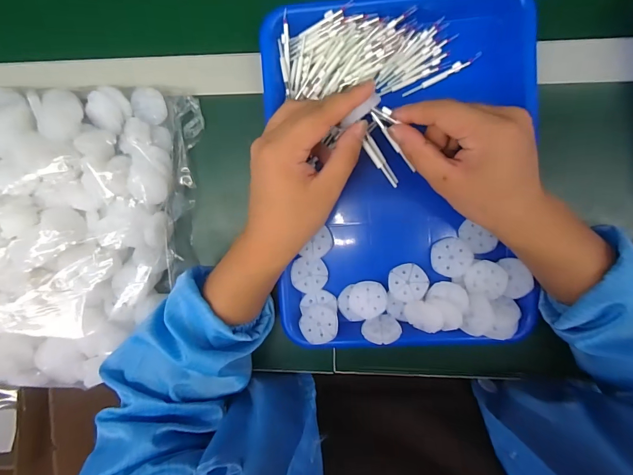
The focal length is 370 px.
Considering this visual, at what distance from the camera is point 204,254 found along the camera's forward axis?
413mm

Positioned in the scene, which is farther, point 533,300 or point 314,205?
point 533,300

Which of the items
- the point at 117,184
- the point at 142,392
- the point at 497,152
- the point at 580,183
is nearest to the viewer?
the point at 497,152

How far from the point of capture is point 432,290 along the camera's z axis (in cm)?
35.8

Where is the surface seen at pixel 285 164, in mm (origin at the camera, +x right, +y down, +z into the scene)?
(-24, -55, 279)

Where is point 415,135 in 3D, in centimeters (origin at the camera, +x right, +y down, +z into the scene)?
(7.8, -8.0, 29.1)

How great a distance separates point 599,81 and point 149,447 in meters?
0.530

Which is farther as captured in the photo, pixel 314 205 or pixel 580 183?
pixel 580 183

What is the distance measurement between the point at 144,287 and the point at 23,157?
0.174 metres

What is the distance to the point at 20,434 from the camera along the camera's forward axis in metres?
0.680

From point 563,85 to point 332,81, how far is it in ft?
0.826

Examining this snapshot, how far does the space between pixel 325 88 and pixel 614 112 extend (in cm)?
28.6

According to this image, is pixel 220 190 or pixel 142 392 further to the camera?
pixel 220 190

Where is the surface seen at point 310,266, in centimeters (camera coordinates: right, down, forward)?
(-0.7, 3.0, 37.9)

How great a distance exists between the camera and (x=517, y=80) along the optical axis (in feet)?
1.097

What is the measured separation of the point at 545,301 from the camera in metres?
0.344

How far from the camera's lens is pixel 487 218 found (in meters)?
0.300

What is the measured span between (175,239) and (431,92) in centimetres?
30.6

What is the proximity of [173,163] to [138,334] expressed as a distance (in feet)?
0.560

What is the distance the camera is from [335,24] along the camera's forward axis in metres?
0.344

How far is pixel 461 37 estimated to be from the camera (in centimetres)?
34.8

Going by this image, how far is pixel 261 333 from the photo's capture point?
348 mm

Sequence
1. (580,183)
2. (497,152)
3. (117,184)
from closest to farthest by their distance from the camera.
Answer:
1. (497,152)
2. (117,184)
3. (580,183)
